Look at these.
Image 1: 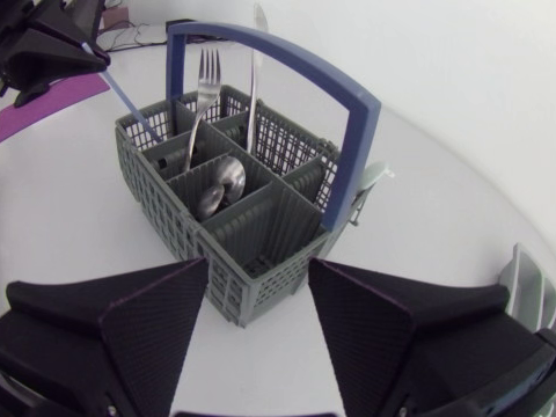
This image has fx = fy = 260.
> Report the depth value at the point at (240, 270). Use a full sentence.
From the look of it, the point at (240, 270) is 0.146 m from the camera.
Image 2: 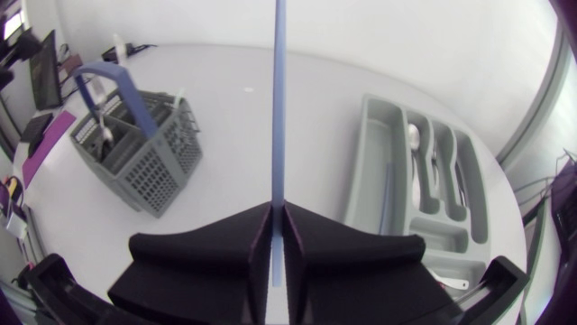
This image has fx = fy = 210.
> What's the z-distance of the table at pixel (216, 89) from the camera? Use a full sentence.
In this image, the depth of the table at pixel (216, 89) is roughly 0.484 m.
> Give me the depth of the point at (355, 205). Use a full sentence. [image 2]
From the look of it, the point at (355, 205) is 0.239 m from the camera.
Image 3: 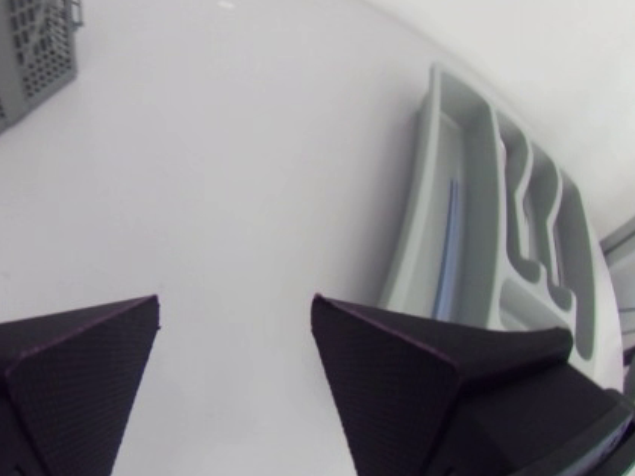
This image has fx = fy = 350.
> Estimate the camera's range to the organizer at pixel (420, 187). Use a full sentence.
From the look of it, the organizer at pixel (420, 187) is 0.234 m from the camera.
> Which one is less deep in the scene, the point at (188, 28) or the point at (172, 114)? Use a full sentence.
Comparing the point at (188, 28) with the point at (172, 114), the nearer to the camera is the point at (172, 114).
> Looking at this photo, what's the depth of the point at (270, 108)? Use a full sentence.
The range from the camera to the point at (270, 108) is 0.284 m.
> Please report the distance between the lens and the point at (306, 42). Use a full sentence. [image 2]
Relative to the camera, the point at (306, 42) sits at a depth of 0.606 m.
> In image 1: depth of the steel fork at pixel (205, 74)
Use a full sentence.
Along the camera's viewing axis, the steel fork at pixel (205, 74) is 0.225 m out.
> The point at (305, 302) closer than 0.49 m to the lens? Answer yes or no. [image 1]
Yes.
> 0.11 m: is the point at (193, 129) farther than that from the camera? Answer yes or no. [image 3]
Yes.
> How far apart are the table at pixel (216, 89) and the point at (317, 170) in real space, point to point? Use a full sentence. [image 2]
From the table at pixel (216, 89) to the point at (317, 170) it is 0.328 m.
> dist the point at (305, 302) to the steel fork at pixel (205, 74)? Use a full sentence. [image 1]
The point at (305, 302) and the steel fork at pixel (205, 74) are 0.250 m apart.
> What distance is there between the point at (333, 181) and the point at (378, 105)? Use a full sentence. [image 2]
Going straight from the point at (333, 181) to the point at (378, 105) covers 0.193 m.
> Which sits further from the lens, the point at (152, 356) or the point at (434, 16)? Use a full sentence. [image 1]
Looking at the point at (434, 16) and the point at (152, 356), the one further back is the point at (434, 16).
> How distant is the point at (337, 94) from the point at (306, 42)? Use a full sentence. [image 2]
Measured in 3D, the distance from the point at (306, 42) to the point at (337, 94) is 0.263 m.
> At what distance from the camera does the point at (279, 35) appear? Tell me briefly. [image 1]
The depth of the point at (279, 35) is 0.745 m.
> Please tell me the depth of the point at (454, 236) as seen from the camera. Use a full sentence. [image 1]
The distance from the camera to the point at (454, 236) is 0.358 m.
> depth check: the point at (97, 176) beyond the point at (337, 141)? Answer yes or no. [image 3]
No.
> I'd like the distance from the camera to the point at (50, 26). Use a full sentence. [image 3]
Measured from the camera, the point at (50, 26) is 0.153 m away.
